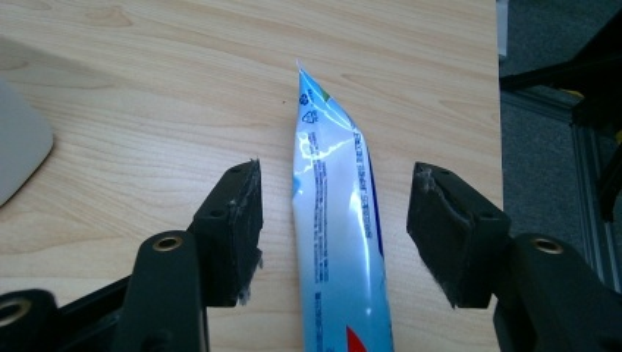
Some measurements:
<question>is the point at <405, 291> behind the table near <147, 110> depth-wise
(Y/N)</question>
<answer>N</answer>
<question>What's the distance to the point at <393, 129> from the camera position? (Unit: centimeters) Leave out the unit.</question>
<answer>22.4</answer>
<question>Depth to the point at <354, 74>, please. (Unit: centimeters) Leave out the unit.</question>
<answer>24.5</answer>
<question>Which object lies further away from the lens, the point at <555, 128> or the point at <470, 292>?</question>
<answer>point at <555, 128></answer>
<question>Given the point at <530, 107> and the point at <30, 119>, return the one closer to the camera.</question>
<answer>point at <30, 119></answer>
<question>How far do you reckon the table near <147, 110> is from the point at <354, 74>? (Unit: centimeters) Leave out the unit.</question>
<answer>15.1</answer>
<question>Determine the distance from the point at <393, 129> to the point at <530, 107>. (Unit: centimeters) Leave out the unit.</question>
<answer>112.2</answer>
